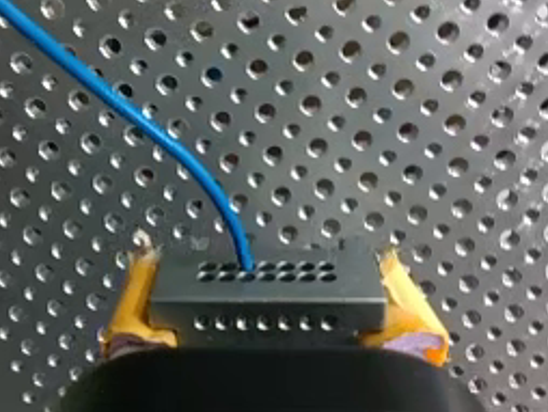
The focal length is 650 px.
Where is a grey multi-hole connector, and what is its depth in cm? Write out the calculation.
Pixel: (305, 303)
Edge pixels: (151, 303), (383, 291)
Size in the image = √((383 − 151)² + (303 − 291)²) = 232 px
Real size ≈ 4.0 cm
Distance from the camera = focal length × real size ÷ size in the image = 650 × 4.0 ÷ 232 = 11.2 cm
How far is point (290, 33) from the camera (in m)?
0.274
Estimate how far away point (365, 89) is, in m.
0.281
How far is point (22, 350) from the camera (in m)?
0.335
